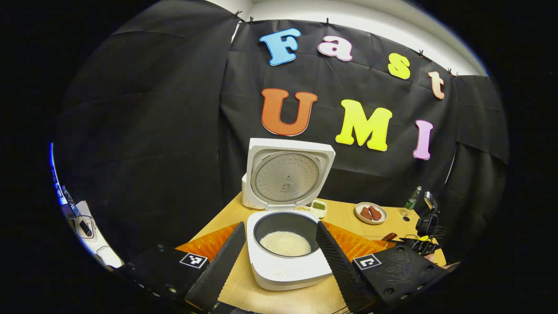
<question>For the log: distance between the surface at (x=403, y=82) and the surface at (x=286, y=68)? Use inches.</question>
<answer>29.5 inches</answer>
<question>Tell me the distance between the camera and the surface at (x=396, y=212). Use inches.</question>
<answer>25.0 inches</answer>
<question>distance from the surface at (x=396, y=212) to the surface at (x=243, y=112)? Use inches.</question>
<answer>43.5 inches</answer>
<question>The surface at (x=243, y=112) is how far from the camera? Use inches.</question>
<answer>32.3 inches</answer>
